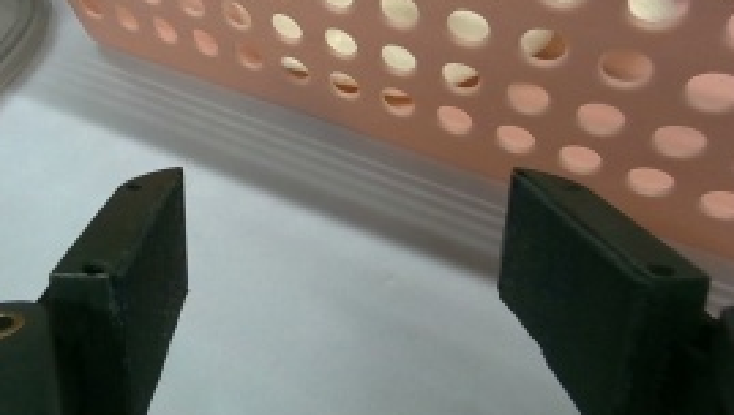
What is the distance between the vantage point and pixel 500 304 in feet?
0.488

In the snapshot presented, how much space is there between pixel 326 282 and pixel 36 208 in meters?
0.089

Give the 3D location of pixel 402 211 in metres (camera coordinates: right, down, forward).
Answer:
(0.009, 0.001, 0.162)

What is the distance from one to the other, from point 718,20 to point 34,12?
21.0 centimetres

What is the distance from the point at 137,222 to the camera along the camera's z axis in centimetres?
7.8

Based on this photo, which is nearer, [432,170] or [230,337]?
[230,337]

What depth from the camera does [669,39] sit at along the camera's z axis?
106mm

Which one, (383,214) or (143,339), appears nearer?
(143,339)

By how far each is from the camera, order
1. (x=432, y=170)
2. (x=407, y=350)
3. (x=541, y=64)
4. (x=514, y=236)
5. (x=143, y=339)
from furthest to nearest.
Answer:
(x=432, y=170), (x=407, y=350), (x=541, y=64), (x=514, y=236), (x=143, y=339)

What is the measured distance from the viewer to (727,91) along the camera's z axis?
0.362 feet

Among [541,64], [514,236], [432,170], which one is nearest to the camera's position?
[514,236]

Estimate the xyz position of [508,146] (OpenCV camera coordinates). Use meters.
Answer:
(0.034, -0.015, 0.148)

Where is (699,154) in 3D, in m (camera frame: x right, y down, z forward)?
(0.065, -0.011, 0.126)

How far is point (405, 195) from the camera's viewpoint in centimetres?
16.5

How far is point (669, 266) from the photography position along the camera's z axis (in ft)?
0.249

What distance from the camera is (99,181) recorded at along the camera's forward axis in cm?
16.9

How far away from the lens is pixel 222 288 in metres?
0.151

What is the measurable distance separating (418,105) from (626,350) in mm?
86

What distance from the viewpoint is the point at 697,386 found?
0.242 ft

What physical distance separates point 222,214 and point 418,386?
0.068m

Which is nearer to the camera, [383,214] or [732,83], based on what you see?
[732,83]

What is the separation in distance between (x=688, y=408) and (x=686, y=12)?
0.201 feet
